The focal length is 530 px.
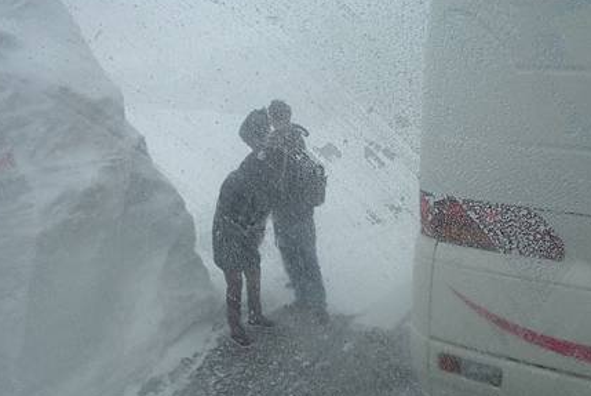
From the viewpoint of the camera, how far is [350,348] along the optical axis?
3.42 meters

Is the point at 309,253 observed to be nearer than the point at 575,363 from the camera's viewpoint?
No

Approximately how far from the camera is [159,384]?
325 centimetres

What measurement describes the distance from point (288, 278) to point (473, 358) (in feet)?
8.01

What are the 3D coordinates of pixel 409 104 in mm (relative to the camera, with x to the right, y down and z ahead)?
(1292, -1054, 5905)

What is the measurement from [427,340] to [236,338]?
1704mm

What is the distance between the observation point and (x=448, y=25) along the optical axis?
1827 millimetres

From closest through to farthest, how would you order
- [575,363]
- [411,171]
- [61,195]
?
1. [575,363]
2. [61,195]
3. [411,171]

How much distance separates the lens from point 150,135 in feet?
24.0

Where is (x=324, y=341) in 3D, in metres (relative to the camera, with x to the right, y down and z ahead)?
(0.20, 0.97, 3.52)

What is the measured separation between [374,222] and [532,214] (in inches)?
143

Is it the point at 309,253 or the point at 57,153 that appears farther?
the point at 309,253

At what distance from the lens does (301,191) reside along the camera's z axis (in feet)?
12.0

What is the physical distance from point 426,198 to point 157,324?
2194 mm

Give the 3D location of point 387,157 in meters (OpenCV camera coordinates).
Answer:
(1.15, -0.50, 6.52)

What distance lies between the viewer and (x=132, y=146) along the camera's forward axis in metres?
3.63

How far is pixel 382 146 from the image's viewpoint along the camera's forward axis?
21.9ft

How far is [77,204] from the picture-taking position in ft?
10.2

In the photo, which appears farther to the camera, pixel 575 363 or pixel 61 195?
pixel 61 195

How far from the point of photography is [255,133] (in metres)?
3.52

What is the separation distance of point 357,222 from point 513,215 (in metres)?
3.57

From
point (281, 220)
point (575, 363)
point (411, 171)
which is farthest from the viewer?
point (411, 171)

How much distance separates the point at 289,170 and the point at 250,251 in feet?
2.02
